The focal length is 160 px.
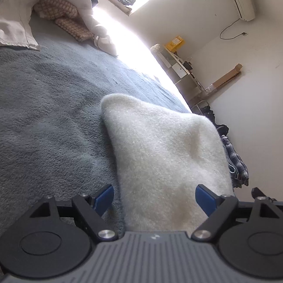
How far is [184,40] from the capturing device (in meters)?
2.143

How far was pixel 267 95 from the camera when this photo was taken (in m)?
1.503

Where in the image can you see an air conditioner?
[243,8]

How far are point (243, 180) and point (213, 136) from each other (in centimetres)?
55.3

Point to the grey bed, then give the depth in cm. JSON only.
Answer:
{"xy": [34, 121], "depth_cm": 13.8}

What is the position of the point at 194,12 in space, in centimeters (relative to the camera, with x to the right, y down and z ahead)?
(74.3, -196.3, 176.6)

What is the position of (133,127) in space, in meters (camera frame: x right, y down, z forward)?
(-0.011, -0.018, 0.210)

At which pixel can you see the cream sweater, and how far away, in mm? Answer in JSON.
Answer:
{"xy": [166, 156], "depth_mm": 200}

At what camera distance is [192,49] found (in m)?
2.293

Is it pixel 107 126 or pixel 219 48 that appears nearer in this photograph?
pixel 107 126

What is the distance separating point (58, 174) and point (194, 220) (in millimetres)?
159

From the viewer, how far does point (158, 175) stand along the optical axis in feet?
0.585

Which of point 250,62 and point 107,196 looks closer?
point 107,196

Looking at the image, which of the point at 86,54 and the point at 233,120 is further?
the point at 233,120

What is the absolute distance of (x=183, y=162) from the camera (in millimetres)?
212

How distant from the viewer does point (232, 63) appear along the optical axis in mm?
1900

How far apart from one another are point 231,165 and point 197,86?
1.609m

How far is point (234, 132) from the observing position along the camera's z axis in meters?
1.724

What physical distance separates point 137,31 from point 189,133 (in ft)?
7.419

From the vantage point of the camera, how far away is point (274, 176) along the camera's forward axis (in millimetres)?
1291

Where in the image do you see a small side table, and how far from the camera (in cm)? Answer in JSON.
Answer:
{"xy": [181, 65], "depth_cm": 187.1}
